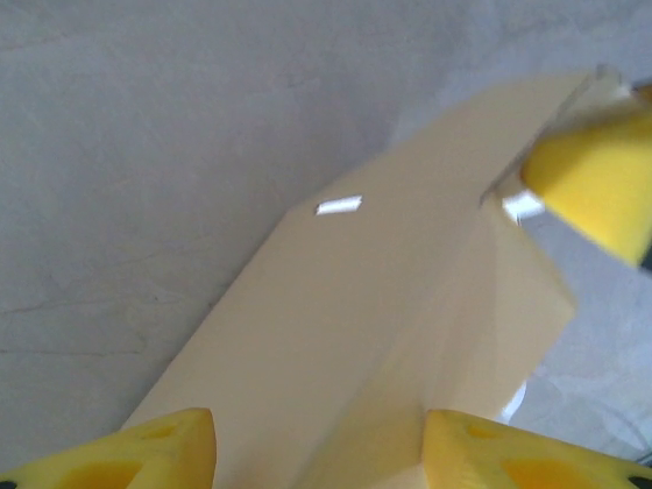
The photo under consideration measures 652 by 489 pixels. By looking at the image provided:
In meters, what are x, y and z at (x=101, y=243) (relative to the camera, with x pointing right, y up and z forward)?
(-0.094, 0.000, 0.188)

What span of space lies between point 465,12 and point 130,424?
0.27 metres

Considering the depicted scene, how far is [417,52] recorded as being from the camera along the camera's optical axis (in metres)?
0.24

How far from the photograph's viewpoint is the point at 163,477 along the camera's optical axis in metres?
0.06

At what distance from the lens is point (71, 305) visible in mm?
187

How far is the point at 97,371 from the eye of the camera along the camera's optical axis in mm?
196

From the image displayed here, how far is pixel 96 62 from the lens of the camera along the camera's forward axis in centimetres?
17.7

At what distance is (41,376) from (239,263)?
96mm

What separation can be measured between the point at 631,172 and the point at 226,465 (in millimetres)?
122

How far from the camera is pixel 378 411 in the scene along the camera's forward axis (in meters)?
0.09

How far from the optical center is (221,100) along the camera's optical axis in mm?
201

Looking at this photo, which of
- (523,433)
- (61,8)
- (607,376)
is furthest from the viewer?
(607,376)

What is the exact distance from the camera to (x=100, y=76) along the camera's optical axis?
178mm

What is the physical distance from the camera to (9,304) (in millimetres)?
177

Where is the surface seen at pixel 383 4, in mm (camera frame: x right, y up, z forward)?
(28, 118, 228)

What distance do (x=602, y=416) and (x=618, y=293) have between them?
0.11 m

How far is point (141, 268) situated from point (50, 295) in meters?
0.04

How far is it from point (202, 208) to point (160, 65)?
0.06 metres

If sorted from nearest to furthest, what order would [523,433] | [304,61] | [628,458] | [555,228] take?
[523,433], [304,61], [555,228], [628,458]

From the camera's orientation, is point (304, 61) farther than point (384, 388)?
Yes

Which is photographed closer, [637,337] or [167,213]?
[167,213]

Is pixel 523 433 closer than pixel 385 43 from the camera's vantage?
Yes

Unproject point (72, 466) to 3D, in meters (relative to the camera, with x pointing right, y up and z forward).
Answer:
(-0.038, -0.034, 0.066)
